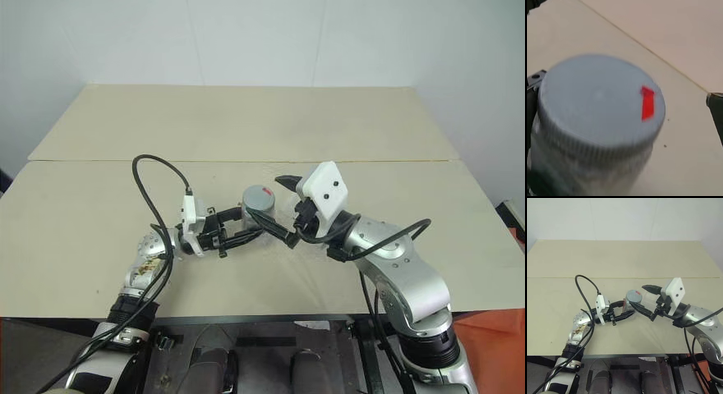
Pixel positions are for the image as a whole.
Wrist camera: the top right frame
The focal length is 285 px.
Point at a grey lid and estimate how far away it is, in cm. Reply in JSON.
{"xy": [600, 103], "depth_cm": 9.8}
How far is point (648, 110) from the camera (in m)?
0.101
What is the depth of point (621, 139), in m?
0.089
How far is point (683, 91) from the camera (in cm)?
35.4
